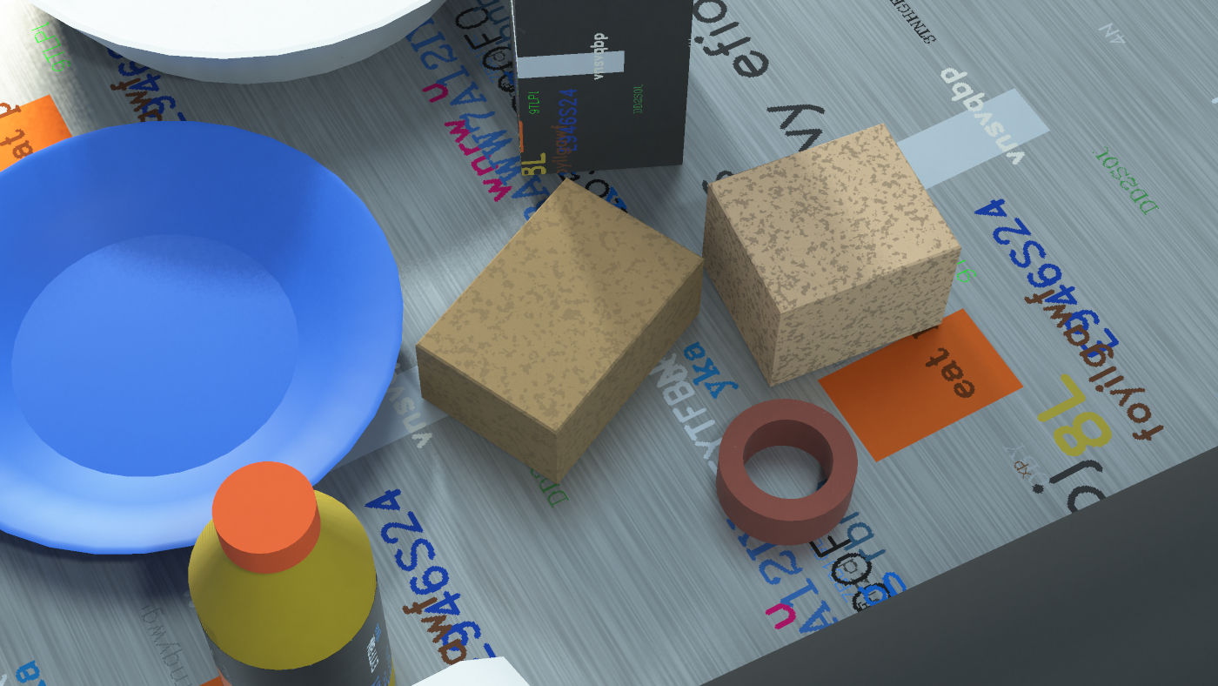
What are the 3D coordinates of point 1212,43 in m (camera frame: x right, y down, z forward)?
(0.250, -0.124, 0.877)

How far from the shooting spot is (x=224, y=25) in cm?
87.1

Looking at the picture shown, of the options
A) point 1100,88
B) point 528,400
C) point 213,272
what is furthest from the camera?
point 1100,88

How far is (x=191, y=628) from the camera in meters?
0.733

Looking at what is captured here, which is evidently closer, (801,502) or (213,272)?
(801,502)

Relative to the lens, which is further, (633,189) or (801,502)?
(633,189)

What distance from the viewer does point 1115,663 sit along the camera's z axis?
0.355m

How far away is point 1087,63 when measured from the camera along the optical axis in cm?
87.0

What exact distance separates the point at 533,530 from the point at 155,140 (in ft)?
0.712

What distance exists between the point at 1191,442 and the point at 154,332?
0.386 m

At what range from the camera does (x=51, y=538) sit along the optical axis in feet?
2.379

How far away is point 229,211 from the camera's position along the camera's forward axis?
2.675 feet

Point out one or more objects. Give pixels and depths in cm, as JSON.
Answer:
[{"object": "box", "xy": [828, 253], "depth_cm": 75.6}]

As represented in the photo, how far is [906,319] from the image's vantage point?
0.786m

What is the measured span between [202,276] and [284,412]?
71 millimetres

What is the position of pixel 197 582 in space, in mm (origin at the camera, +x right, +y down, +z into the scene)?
(-123, 72, 637)

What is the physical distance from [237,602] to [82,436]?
17.0 cm

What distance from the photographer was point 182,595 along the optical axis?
73.9cm
